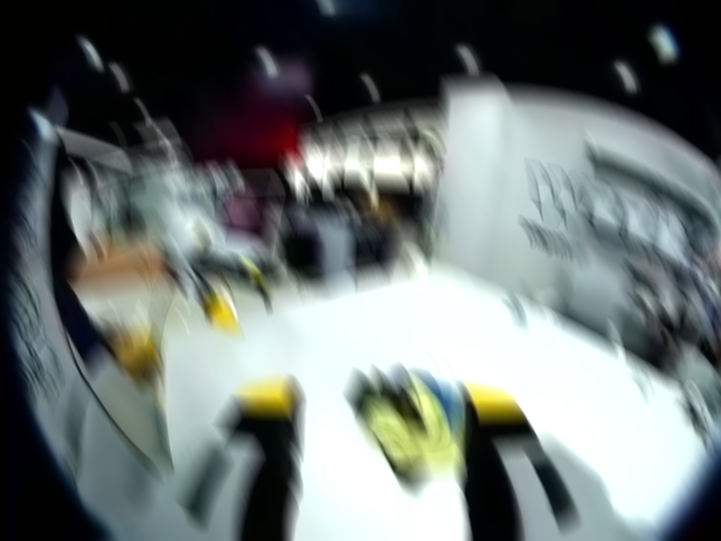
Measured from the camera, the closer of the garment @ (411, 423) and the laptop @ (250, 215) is the garment.
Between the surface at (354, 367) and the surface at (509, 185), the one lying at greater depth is the surface at (509, 185).
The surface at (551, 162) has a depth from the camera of 1.775 meters.
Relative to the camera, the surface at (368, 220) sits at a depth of 2.428 meters.
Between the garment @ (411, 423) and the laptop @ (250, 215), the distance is 0.830 meters.
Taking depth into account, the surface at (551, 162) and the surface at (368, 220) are 2.156 meters apart.
